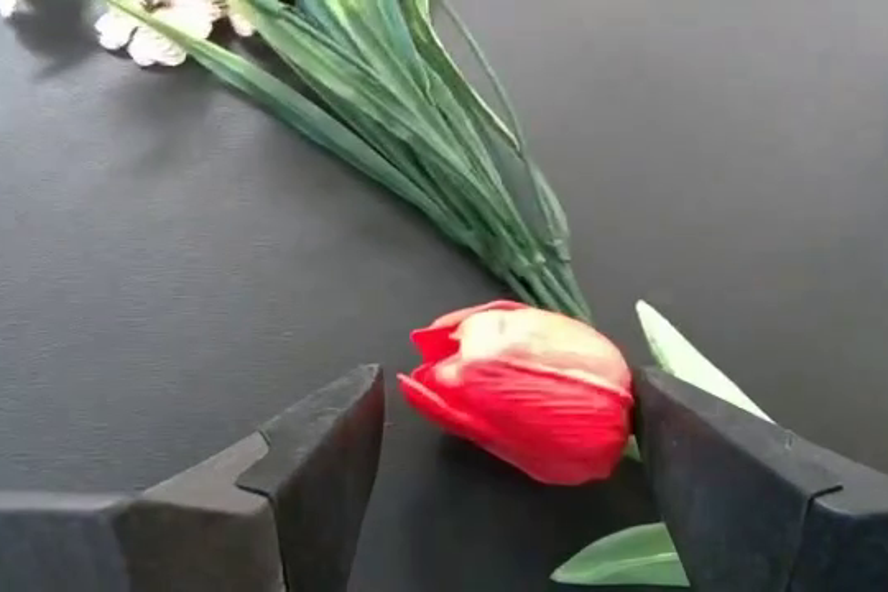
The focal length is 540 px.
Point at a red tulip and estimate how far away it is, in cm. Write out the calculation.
Pixel: (518, 380)
Edges: (426, 328), (627, 438)
Size in pixels = sqrt((627 - 426)**2 + (438 - 328)**2) = 229 px
Actual size ~ 4.6 cm
Depth = focal length * actual size / size in pixels = 540 * 4.6 / 229 = 10.8 cm
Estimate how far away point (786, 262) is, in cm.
15.3
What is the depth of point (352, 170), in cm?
14.9
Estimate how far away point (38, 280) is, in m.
0.126
